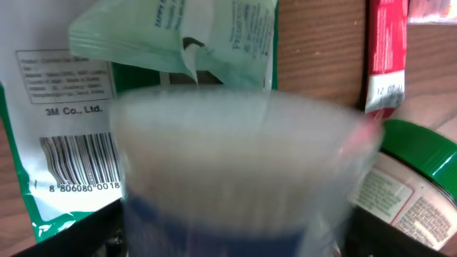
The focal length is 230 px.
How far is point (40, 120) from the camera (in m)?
0.10
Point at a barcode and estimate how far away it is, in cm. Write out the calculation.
Position in the image: (81, 155)
Edge pixels: (47, 162), (117, 158)
Size in the image = √((117 − 47)² + (162 − 158)²) = 70 px
Physical size ≈ 3.3 cm
Depth = focal length × physical size / size in the image = 230 × 3.3 / 70 = 10.8 cm
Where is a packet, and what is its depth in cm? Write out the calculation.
Position in the image: (184, 36)
Edge pixels: (70, 43), (271, 43)
Size in the image = 271 − 70 = 201 px
Physical size ≈ 8.1 cm
Depth = focal length × physical size / size in the image = 230 × 8.1 / 201 = 9.3 cm
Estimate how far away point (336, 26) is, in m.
0.14
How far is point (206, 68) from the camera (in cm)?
10.2
